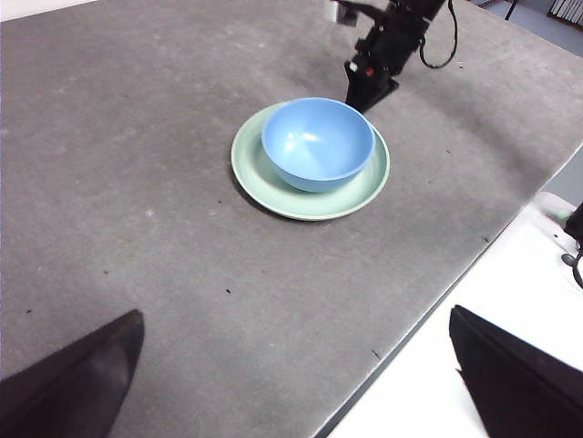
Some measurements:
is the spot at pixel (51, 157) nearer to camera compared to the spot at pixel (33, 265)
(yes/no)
no

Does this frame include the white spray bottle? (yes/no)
no

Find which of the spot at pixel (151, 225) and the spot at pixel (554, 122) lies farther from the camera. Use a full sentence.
Comparing the spot at pixel (151, 225) with the spot at pixel (554, 122), the object at greater depth is the spot at pixel (554, 122).

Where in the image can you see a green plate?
(300, 203)

